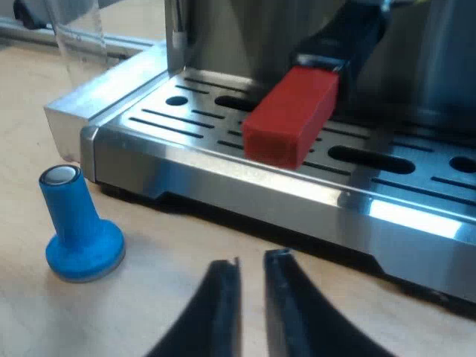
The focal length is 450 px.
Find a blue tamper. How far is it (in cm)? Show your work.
Position in the image: (86, 248)
Edges: (77, 167), (88, 280)
Size in pixels = √((88 - 77)² + (280 - 167)²) = 114 px
Physical size ≈ 7.4 cm
Distance = focal length × physical size / size in pixels = 450 × 7.4 / 114 = 29.2 cm
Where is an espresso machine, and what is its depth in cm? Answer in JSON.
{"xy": [382, 186], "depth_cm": 27.5}
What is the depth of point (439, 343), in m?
0.25
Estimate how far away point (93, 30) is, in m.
0.46
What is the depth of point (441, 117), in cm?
33.4
